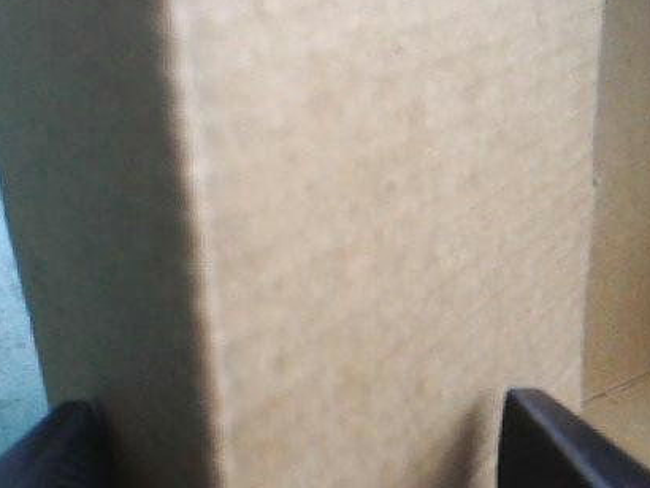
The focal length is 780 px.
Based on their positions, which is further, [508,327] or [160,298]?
[508,327]

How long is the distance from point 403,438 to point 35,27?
0.07m

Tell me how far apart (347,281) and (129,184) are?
2.9 cm

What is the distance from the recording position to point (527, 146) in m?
0.13

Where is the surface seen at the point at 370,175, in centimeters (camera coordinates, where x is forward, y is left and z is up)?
(9.8, -0.6, 0.9)

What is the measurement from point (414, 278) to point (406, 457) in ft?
0.09

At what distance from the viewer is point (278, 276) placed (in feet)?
0.29

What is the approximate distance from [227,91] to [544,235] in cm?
8.4

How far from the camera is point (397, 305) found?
107 millimetres

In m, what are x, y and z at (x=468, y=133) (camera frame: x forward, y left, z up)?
(0.117, -0.021, 0.016)

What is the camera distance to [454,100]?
112mm

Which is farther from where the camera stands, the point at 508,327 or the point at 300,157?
the point at 508,327

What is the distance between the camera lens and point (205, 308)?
0.266ft

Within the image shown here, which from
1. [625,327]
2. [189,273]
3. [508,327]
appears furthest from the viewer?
[625,327]

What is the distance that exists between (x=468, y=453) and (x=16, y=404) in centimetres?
29.5

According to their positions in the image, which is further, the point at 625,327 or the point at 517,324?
the point at 625,327

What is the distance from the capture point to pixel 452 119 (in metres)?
0.11

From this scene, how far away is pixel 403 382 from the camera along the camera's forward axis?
0.11 metres

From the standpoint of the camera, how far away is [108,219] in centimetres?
9.5

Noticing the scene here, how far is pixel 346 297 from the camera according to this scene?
0.322 ft

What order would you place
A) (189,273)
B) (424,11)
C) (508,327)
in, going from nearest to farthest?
(189,273) → (424,11) → (508,327)

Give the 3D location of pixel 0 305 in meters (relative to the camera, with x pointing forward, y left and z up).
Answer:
(0.384, 0.160, -0.030)
